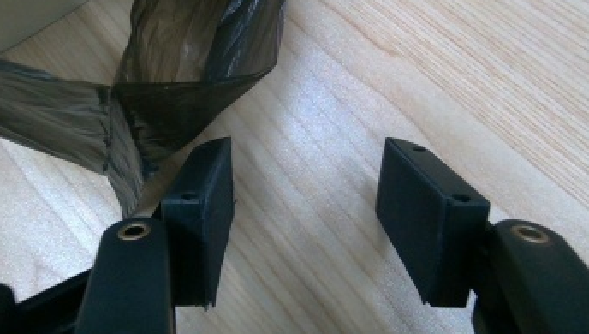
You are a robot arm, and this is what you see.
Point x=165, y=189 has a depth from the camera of 96 mm.
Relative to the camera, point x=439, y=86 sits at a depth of 128 mm.
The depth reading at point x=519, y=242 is 66 mm.
